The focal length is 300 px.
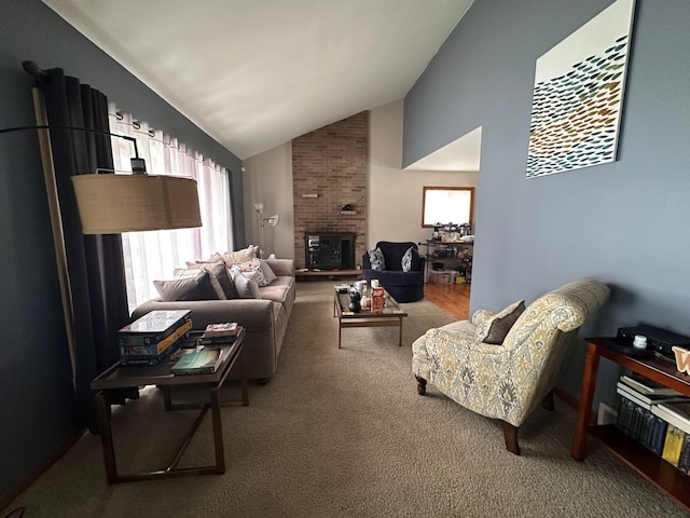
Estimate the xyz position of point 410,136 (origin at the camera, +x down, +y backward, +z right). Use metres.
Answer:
(-2.34, -5.79, 1.25)

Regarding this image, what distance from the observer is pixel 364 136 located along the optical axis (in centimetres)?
630

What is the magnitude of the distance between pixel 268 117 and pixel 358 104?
80.9 inches

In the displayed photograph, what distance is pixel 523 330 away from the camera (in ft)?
4.96

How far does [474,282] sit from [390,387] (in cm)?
169

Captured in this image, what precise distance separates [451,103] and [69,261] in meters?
4.16

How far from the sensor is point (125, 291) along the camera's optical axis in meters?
2.01

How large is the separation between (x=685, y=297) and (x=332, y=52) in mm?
3328

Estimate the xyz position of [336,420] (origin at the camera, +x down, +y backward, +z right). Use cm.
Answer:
(103, -194, -5)

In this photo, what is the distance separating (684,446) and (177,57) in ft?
12.0

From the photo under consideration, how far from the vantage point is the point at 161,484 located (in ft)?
4.85

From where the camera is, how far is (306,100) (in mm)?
4105

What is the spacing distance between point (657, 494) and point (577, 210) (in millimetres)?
1549

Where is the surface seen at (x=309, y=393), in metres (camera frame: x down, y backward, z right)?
(0.99, -2.22, -0.26)

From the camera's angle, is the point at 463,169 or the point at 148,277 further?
the point at 463,169

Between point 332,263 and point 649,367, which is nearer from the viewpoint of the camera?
point 649,367

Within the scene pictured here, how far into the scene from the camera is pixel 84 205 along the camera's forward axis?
1.11 meters

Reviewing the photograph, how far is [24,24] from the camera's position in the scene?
143 cm

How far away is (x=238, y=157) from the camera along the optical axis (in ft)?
18.9

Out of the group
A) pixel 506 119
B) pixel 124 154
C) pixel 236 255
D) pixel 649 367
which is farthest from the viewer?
pixel 236 255

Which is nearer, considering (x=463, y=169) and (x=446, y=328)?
(x=446, y=328)

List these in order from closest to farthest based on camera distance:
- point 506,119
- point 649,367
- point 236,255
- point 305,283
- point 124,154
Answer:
point 649,367 < point 124,154 < point 506,119 < point 236,255 < point 305,283

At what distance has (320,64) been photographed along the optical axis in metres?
3.22
